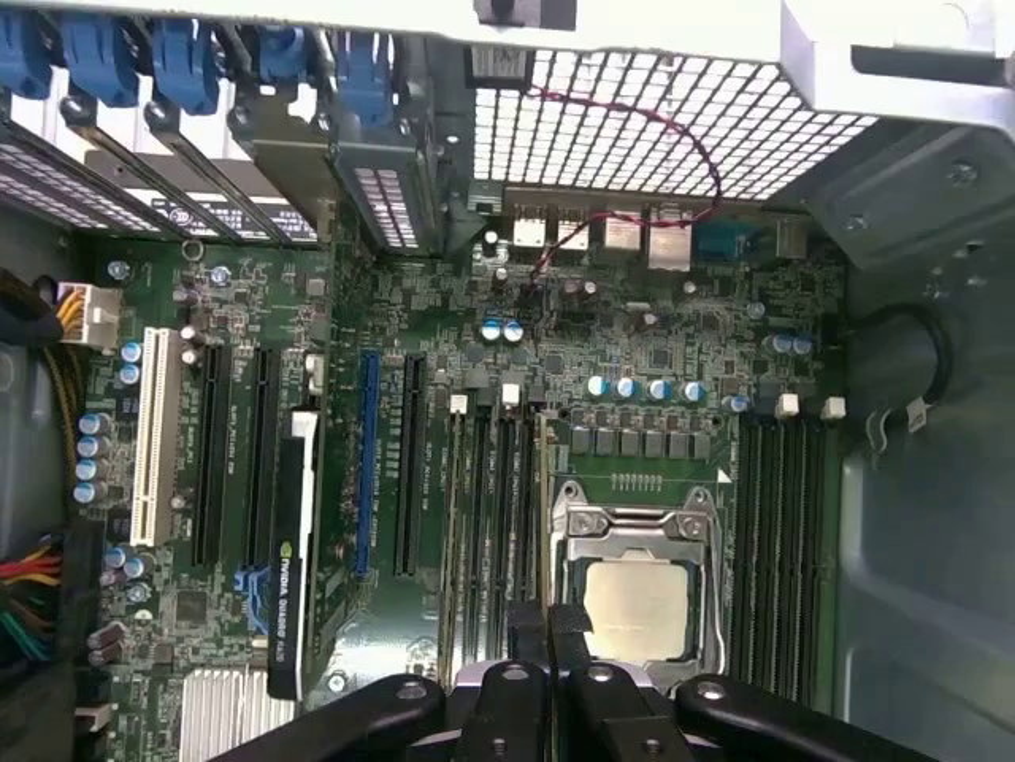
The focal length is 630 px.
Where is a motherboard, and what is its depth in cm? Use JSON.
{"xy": [414, 445], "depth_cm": 26.1}
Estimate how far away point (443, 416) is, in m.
0.264
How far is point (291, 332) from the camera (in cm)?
26.3
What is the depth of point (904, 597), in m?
0.235
